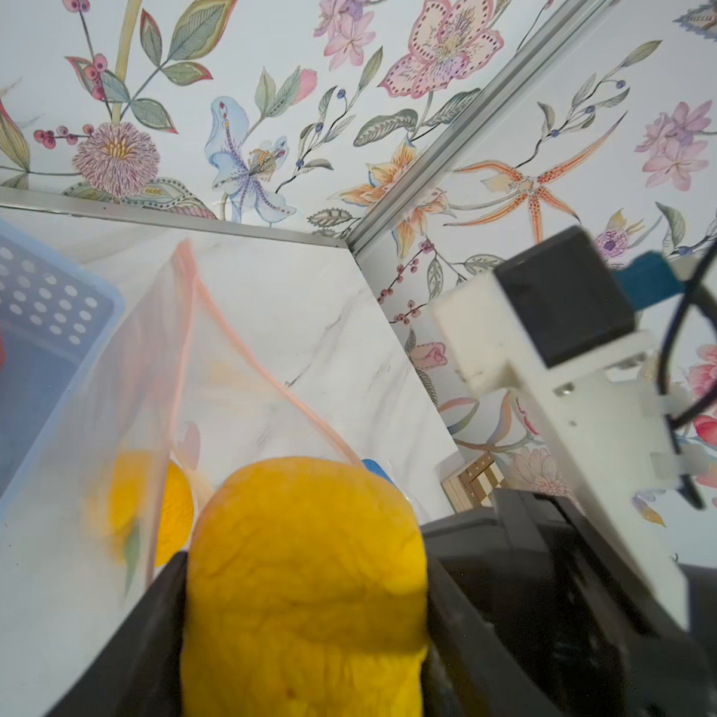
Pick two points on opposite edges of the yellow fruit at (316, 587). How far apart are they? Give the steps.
Physical size ≈ 4.9 cm
Edges: (187, 587), (426, 587)
Apparent size = 426 - 187 = 239 px
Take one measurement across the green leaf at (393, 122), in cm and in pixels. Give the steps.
Physical size ≈ 10.0 cm
Edges: (356, 135), (417, 115)
Apparent size = sqrt((417 - 356)^2 + (135 - 115)^2) = 64 px
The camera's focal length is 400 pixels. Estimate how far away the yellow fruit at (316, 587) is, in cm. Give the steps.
Depth = focal length * physical size / apparent size = 400 * 4.9 / 239 = 8.2 cm
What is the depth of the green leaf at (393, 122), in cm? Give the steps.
Depth = focal length * physical size / apparent size = 400 * 10.0 / 64 = 62.5 cm
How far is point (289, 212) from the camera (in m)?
0.668
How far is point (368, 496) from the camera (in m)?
0.086
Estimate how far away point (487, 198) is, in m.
0.648
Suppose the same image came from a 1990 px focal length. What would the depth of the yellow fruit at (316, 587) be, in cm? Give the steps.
Depth = focal length * physical size / apparent size = 1990 * 4.9 / 239 = 40.8 cm
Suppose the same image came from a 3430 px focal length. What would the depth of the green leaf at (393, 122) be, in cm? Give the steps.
Depth = focal length * physical size / apparent size = 3430 * 10.0 / 64 = 535.9 cm
